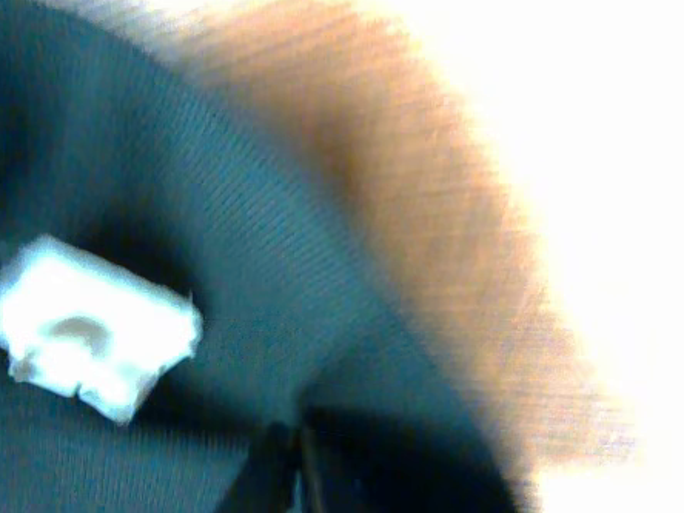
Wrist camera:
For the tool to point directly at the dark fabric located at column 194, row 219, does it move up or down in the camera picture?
Up, toward the dark fabric located at column 194, row 219.
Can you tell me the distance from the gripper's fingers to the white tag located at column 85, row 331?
Distance is 5.8 cm.
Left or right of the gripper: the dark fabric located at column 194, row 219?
Left, that's it.
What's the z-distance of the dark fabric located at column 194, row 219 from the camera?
Maybe 10.9 cm.
